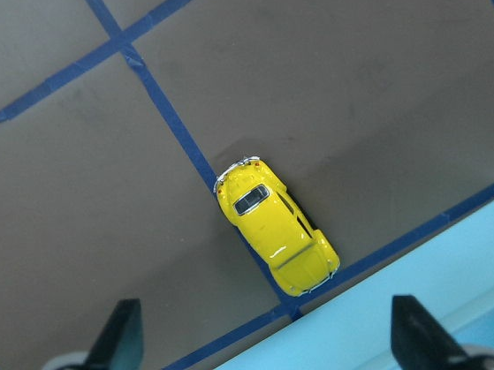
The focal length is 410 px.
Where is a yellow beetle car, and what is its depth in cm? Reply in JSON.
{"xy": [300, 259], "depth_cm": 28.4}
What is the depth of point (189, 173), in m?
0.307
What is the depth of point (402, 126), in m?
0.298
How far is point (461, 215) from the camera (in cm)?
30.8
